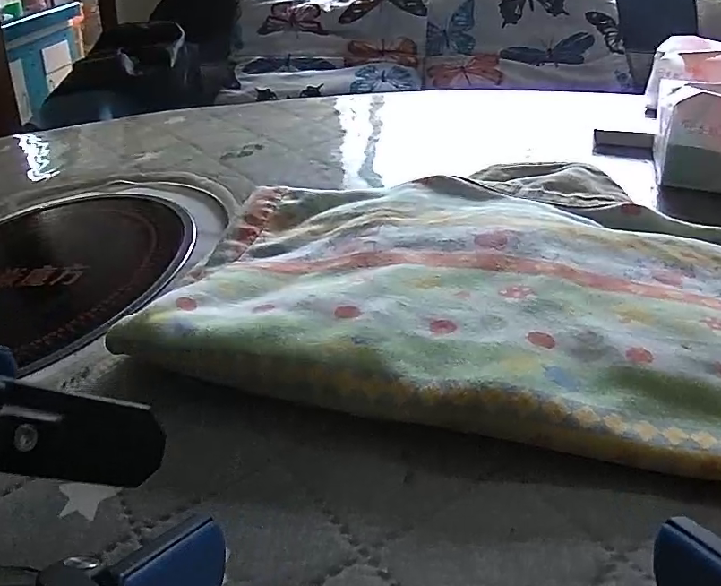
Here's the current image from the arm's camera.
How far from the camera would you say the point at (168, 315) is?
10.2 in

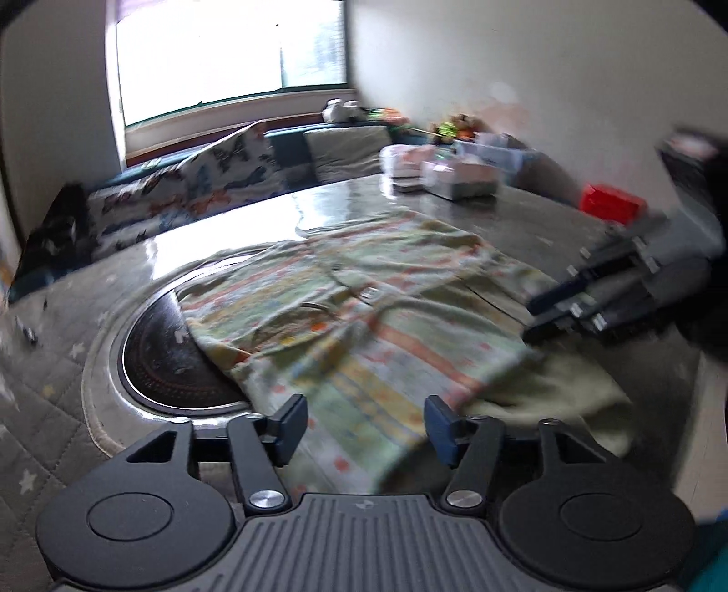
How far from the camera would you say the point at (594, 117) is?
48.3 in

